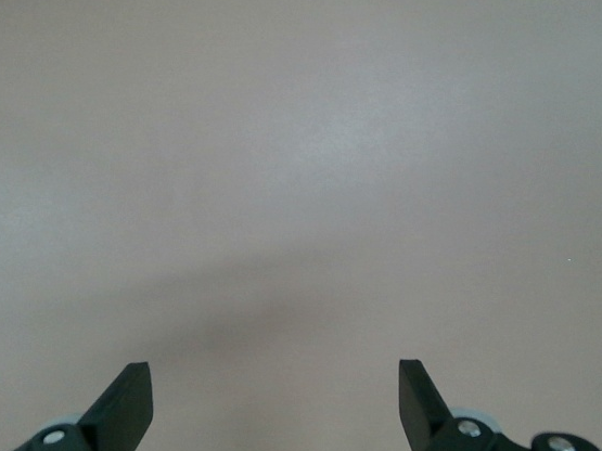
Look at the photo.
Say the depth of the point at (234, 388). A rough figure will do.

about 66 centimeters

What's the range from the camera to the point at (186, 171)? A rough figure will do.

about 63 centimeters

What depth would a depth sensor at the camera report for the point at (23, 150)? A rough figure will do.

about 63 centimeters

What's the depth to the point at (553, 410)? A rough figure will do.

about 66 centimeters

Depth of the point at (579, 66) from the viewer? A rough figure will do.

about 61 centimeters

The point at (135, 228) and the point at (241, 398): distance? A rough figure will do.

about 31 centimeters

Where along the depth axis is the point at (241, 398), counting from the camera? A rough figure will do.

about 66 centimeters

